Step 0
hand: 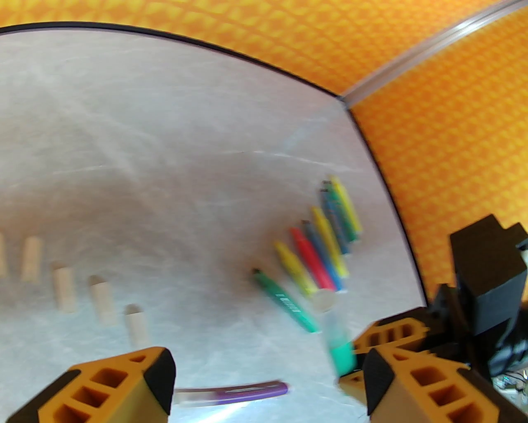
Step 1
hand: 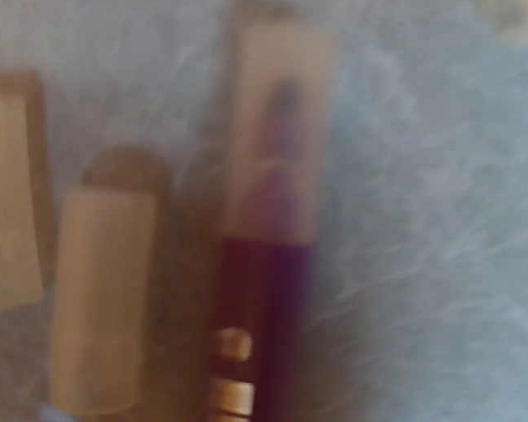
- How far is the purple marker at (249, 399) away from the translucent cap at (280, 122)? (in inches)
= 1.9
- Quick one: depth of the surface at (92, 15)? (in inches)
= 3.6
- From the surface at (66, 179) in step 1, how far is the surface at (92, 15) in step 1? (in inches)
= 1.2
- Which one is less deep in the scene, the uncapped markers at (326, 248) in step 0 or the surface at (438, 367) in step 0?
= surface at (438, 367) in step 0
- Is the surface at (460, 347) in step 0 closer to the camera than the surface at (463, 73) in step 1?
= No.
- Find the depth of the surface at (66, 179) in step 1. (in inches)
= 3.6
